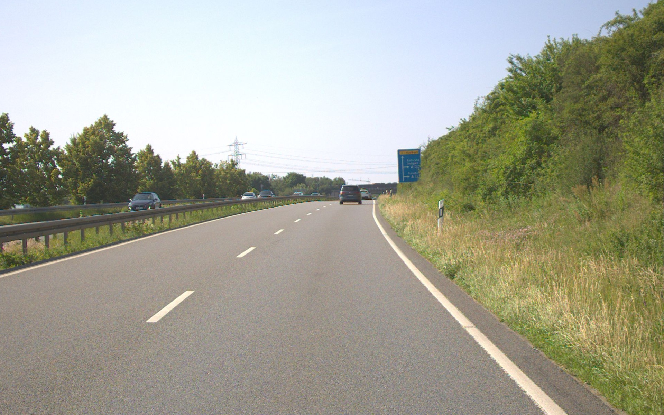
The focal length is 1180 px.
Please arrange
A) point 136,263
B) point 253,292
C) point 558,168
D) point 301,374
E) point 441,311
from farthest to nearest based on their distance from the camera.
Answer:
1. point 558,168
2. point 136,263
3. point 253,292
4. point 441,311
5. point 301,374

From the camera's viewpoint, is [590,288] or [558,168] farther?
[558,168]

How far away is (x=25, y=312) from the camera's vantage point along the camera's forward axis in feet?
47.6

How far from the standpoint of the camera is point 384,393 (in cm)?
892

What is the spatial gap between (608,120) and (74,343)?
24.8 meters

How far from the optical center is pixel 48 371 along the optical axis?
9.87m

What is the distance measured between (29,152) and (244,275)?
2051 inches

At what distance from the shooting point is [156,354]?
10806 mm

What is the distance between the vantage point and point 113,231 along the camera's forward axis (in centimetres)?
3490

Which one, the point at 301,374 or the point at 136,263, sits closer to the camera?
the point at 301,374

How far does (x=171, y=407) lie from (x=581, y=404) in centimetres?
291

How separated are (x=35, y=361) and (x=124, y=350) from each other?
3.14 feet

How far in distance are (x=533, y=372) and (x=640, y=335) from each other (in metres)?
1.26

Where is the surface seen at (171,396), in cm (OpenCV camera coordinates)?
(-117, 142, 874)

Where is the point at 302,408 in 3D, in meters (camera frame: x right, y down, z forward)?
(-0.19, 1.42, 8.23)

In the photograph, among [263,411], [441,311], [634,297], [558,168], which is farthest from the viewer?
[558,168]

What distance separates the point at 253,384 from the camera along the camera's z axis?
924 centimetres

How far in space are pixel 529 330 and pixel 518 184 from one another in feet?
83.6

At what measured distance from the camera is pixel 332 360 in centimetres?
1054

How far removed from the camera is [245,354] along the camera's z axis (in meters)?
10.9

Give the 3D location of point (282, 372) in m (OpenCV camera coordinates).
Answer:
(-0.40, 1.40, 9.81)

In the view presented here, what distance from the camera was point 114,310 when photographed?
14.7 m

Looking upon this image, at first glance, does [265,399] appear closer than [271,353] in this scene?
Yes
